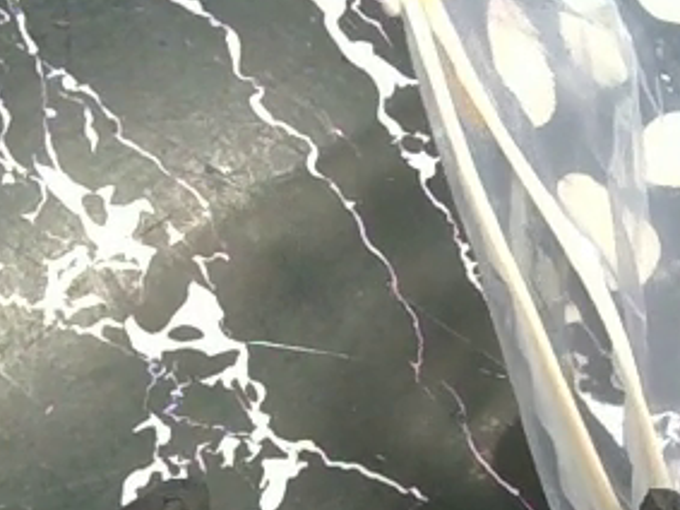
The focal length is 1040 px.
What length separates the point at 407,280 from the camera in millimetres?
328

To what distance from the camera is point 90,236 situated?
30.2 cm

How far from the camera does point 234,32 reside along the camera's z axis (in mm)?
327

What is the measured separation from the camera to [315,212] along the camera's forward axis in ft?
1.060

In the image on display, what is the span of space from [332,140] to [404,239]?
37 mm

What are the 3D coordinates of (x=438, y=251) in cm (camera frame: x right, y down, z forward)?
(3.2, -0.1, 33.3)

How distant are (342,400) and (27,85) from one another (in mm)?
126

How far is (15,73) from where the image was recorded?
30.5 cm

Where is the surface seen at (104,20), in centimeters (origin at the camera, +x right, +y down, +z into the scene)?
(-6.7, -6.6, 31.6)

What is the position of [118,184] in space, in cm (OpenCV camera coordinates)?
(-6.2, -1.9, 30.8)

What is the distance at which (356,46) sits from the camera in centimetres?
33.8

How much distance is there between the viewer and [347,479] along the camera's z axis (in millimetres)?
310

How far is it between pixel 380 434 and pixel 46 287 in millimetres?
105

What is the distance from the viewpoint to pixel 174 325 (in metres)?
0.304

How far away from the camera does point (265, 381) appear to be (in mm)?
308
